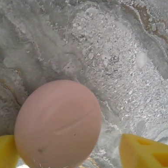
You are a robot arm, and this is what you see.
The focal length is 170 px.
Q1. Give me the depth of the pink case at 58,125. A rough figure will do.
A1. 3 inches.

Q2. How far is the pink case at 58,125 away from the counter at 141,39? A rough figure will do.
A2. Looks like 4 inches.

Q3. The surface at 86,148 to the surface at 26,30, how far? A rough figure will do.
A3. Roughly 3 inches in a straight line.

Q4. Seen from the camera, which is farther off, the counter at 141,39 or the surface at 55,21?
A4. That would be the counter at 141,39.

Q5. In this picture, how far from the camera is the surface at 19,49? A rough figure will do.
A5. Looks like 3 inches.

Q6. If you measured from the camera, how much farther would the surface at 148,122 be than the surface at 5,42? A rough figure will do.
A6. Around 3 inches deeper.

Q7. Range to the surface at 163,73? A rough figure will do.
A7. Estimated at 6 inches.

